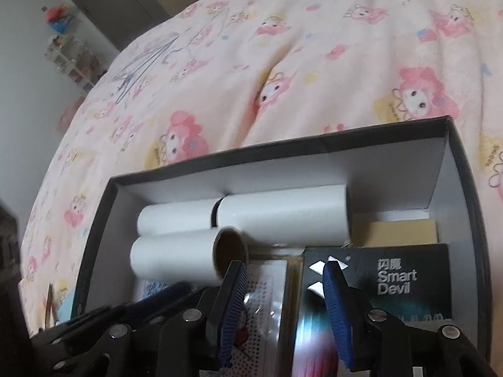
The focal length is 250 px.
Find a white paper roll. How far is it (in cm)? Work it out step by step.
Position in the image: (308, 215)
Endpoints: (281, 190), (283, 245)
Apparent size = sqrt((283 - 281)^2 + (245 - 190)^2) = 55 px
Actual size: about 3.9 cm
Depth = focal length * actual size / apparent size = 250 * 3.9 / 55 = 17.7 cm
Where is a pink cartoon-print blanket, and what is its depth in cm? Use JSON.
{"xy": [411, 25], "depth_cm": 24.2}
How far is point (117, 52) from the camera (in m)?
1.900
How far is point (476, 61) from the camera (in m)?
0.190
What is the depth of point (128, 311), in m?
0.129
